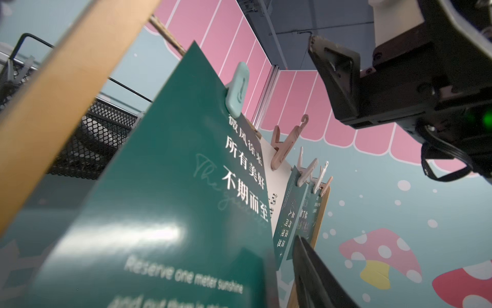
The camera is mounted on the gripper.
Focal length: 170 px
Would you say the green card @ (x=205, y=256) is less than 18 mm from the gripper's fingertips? no
